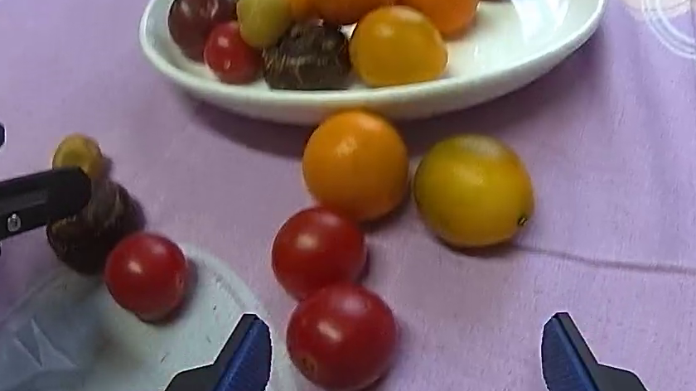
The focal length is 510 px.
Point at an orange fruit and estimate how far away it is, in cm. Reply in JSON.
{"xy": [356, 161], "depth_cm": 16.4}
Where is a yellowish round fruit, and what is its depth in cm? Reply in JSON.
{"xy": [471, 186], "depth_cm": 15.9}
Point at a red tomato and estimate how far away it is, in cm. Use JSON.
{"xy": [343, 329], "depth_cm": 13.0}
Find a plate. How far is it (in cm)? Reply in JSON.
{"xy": [550, 11], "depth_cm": 26.0}
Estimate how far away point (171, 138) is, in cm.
22.4
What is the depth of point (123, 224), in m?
0.185
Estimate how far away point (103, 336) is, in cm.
15.7
